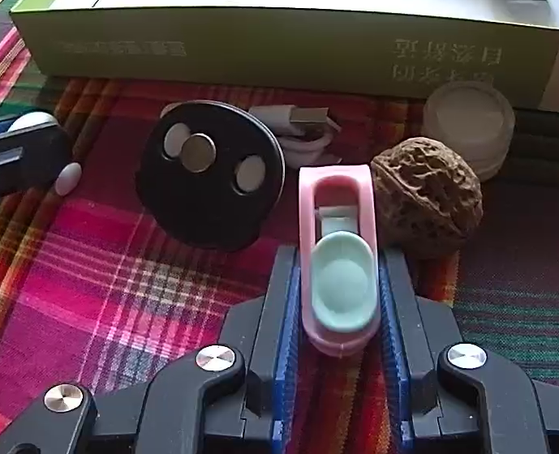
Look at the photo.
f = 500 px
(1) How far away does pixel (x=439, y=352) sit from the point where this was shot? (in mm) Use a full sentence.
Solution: Looking through the camera, pixel (x=439, y=352) is about 84 mm away.
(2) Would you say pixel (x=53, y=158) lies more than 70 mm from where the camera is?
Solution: yes
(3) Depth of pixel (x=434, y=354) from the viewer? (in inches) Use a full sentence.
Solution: Pixel (x=434, y=354) appears at a camera distance of 3.3 in.
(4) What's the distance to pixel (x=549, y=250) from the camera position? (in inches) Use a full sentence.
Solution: Pixel (x=549, y=250) appears at a camera distance of 5.0 in.
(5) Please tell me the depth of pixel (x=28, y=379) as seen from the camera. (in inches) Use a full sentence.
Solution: In camera coordinates, pixel (x=28, y=379) has a depth of 5.2 in.
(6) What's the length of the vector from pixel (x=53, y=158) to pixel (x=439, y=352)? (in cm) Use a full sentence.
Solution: Measured point to point, pixel (x=53, y=158) and pixel (x=439, y=352) are 13.1 cm apart.
